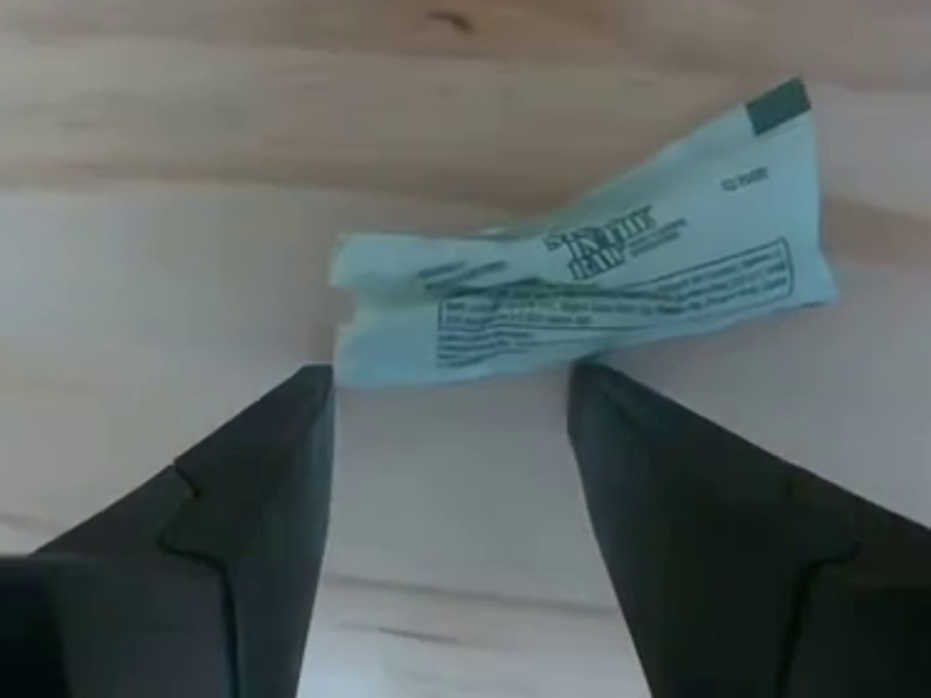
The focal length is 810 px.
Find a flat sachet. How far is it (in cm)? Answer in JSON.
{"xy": [590, 278], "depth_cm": 9.3}
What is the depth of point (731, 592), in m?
0.07
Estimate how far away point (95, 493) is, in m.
0.11
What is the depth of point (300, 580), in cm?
8.3
